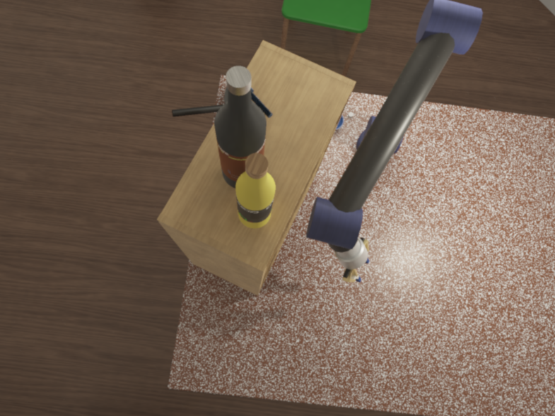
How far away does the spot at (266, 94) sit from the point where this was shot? 834 mm
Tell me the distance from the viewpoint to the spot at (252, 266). 735 mm
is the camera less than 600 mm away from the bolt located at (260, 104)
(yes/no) No
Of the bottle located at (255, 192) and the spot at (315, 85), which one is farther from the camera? The spot at (315, 85)
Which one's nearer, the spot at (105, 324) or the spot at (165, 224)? The spot at (165, 224)
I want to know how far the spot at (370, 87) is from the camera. 2525 mm
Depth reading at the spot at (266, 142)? 804 mm
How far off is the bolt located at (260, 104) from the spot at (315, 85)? 126 mm
